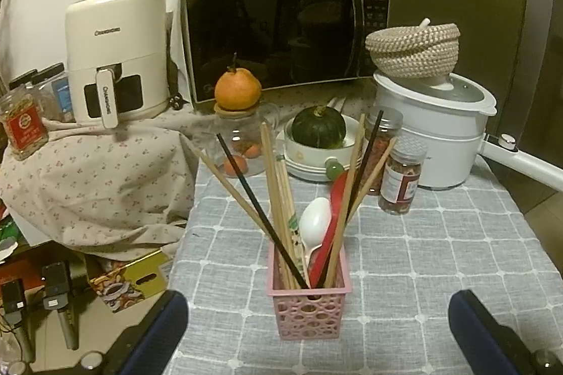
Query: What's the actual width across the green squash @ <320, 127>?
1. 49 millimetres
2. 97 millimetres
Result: 2.
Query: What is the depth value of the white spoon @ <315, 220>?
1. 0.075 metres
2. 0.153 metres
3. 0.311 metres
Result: 3.
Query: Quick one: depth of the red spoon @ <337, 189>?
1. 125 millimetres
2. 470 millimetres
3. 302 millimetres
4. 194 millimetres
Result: 3.
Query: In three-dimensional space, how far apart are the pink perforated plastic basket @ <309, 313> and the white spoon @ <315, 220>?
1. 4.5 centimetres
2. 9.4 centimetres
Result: 2.
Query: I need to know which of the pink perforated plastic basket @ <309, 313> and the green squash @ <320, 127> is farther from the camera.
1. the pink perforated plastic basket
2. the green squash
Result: 2.
